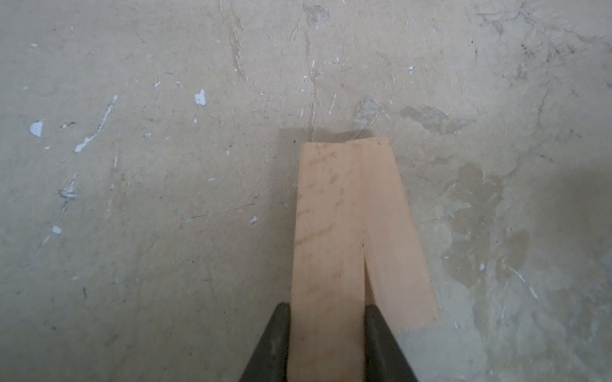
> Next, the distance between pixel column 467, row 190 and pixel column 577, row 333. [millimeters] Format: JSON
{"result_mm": 74}
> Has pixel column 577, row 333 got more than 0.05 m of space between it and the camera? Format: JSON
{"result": true}
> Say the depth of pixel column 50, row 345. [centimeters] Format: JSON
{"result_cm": 11.1}
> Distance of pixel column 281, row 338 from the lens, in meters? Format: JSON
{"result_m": 0.080}
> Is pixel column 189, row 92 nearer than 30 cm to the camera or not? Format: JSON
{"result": true}
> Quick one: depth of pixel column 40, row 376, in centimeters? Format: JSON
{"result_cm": 10.8}
